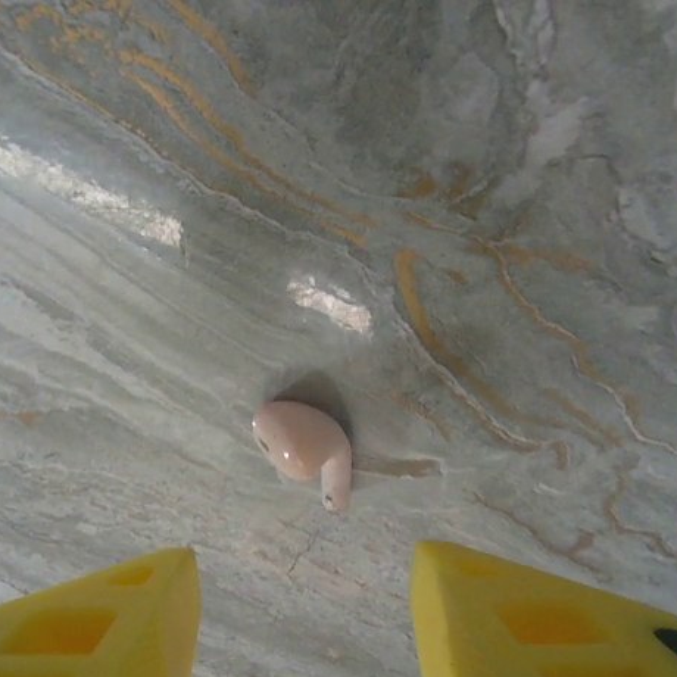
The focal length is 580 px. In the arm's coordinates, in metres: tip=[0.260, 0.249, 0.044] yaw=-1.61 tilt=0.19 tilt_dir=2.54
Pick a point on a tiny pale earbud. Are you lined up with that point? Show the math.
Tiny pale earbud: pixel (302, 440)
Going straight down, the gripper lands at: (315, 471)
Offset right in the picture ≈ -0.002 m
Offset up in the picture ≈ 0.007 m
Picture right, in the arm's axes = (cos(yaw), sin(yaw)) = (cos(-1.61), sin(-1.61)) = (-0.039, -0.999)
Picture up, in the arm's axes = (-sin(yaw), cos(yaw)) = (0.999, -0.039)
Move = offset right × picture right + offset up × picture up = -0.002 × (-0.039, -0.999) + 0.007 × (0.999, -0.039) = (0.007, 0.002) m
Goal = tip + move = (0.260, 0.249) + (0.007, 0.002) = (0.267, 0.251) m
Distance to move = √(0.007² + 0.002²) = 0.007 m
Lined up (within 0.02 m)? 0.007 < 0.02, so yes
